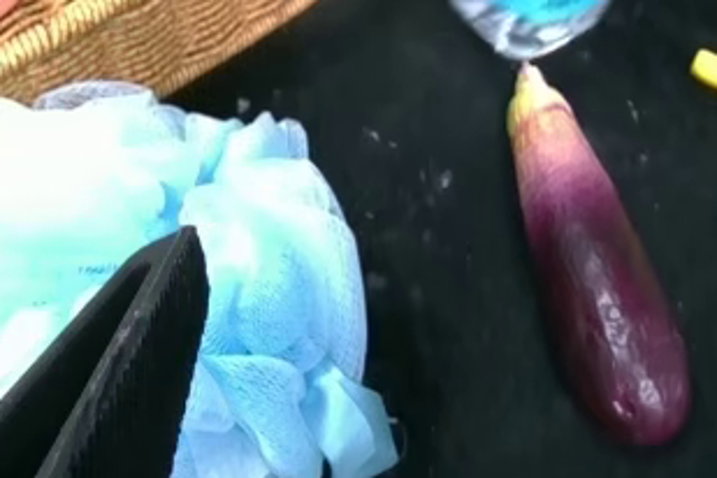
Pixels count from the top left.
> How broad is the eggplant?
(A) 4.0 cm
(B) 2.2 cm
(C) 13.3 cm
(D) 7.3 cm
(A)
